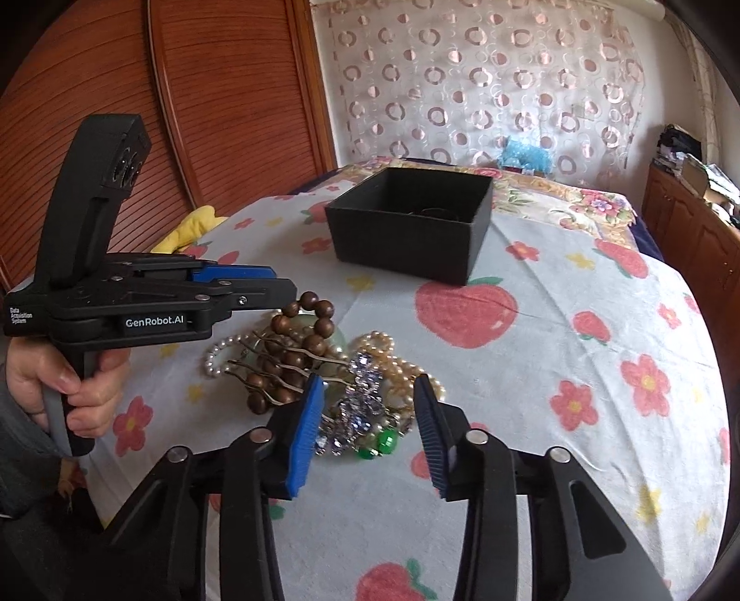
**Question:** 3 cm — is the spot at pixel (271, 482) closer than that to the camera?
**Answer:** No.

**Question:** Is the spot at pixel (194, 221) more in the foreground than the spot at pixel (546, 429)?
**Answer:** No.

**Question:** Which of the spot at pixel (466, 328) and the spot at pixel (138, 195) is the camera farther from?
**Answer:** spot at pixel (138, 195)

**Question:** How much more distant from the viewpoint is the spot at pixel (340, 250) than the spot at pixel (234, 285) (cm)?
**Answer:** 12.0

**Question:** The spot at pixel (234, 285) and the spot at pixel (546, 429): distance (cm)?
**Answer:** 19.1

